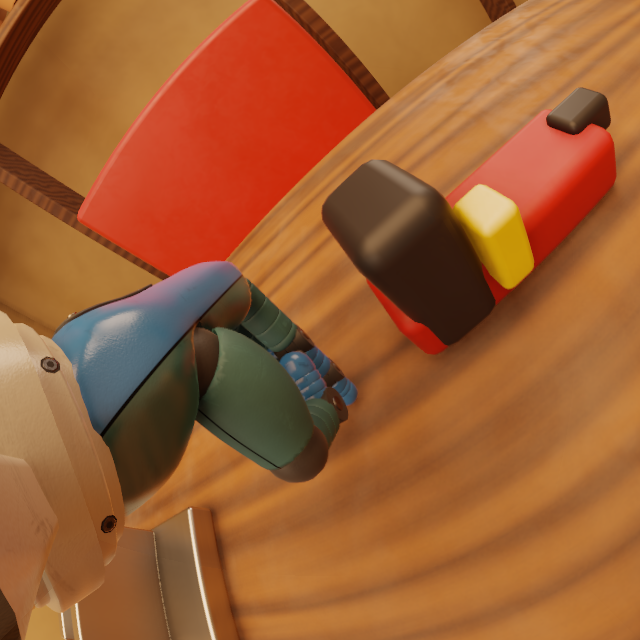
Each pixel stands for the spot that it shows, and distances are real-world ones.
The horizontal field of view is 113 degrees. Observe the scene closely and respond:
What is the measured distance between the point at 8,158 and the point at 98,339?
1.552 meters

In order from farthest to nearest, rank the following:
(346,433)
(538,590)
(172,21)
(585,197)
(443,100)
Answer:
(172,21)
(443,100)
(346,433)
(585,197)
(538,590)

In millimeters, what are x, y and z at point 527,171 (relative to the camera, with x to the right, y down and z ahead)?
(94, -68, 117)

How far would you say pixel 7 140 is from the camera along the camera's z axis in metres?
1.040

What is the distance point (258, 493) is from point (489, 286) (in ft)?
0.603

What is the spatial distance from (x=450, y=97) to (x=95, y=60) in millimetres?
1885

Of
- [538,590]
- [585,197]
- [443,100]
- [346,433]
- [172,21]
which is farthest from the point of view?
[172,21]

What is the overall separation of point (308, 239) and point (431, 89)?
21.2 centimetres

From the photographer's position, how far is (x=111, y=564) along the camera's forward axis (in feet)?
0.533

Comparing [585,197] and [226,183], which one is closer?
[585,197]

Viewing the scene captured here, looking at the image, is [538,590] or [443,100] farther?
[443,100]

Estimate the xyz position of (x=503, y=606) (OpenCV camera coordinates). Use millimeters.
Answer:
(73, 114, 79)

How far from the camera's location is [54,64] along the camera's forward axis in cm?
91.6

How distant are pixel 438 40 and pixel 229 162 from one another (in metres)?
1.791

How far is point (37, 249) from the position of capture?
5.028 ft

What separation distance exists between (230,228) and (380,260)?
2.904 feet

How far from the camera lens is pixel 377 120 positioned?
1.003 ft

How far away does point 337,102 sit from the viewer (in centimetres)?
74.2

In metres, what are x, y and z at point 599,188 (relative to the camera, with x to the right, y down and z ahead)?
(0.137, -0.064, 0.109)

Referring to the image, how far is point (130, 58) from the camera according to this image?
109.1 cm

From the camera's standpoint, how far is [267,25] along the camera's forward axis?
0.555 m

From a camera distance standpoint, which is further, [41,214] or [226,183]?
[41,214]

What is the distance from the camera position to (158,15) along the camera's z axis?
983 mm
